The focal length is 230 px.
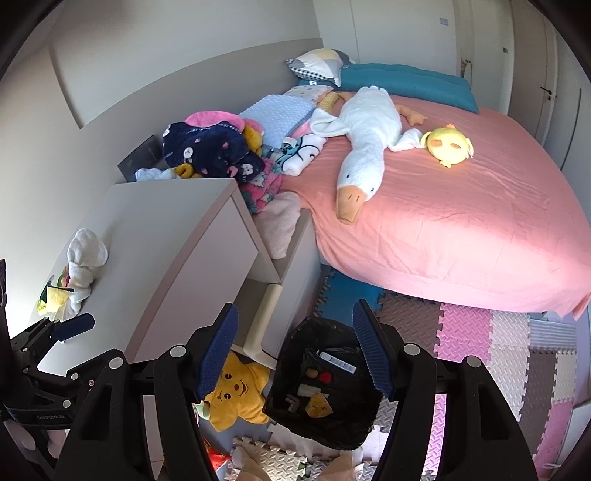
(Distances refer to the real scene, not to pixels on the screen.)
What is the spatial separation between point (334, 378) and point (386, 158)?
2.744ft

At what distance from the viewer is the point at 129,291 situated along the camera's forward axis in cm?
23.7

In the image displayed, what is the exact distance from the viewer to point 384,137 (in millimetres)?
718

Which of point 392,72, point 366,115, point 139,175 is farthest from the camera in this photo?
point 392,72

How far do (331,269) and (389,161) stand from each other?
1.864 feet

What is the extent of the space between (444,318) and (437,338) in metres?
0.099

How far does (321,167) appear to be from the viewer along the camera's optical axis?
0.759 m

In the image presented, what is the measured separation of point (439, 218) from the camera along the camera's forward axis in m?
0.583

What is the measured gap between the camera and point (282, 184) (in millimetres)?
739

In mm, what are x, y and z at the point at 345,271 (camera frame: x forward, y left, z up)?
(872, -198, -87)

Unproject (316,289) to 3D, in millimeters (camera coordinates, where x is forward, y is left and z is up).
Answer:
(984, -94, -178)

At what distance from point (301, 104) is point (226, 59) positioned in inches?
17.66

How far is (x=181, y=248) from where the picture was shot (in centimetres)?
26.5

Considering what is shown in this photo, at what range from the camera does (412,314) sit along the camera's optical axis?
2.773 ft

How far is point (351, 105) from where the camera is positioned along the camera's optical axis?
81.1 centimetres

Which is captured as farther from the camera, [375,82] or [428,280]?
[375,82]

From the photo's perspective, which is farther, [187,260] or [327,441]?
[327,441]
